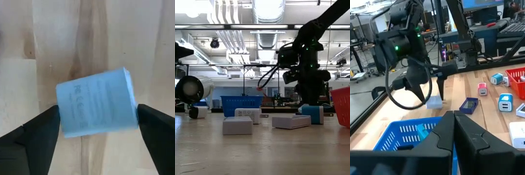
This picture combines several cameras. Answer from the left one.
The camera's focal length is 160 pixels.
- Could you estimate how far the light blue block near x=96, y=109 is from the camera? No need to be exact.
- 10 cm.
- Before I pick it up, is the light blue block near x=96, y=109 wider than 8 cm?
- No.
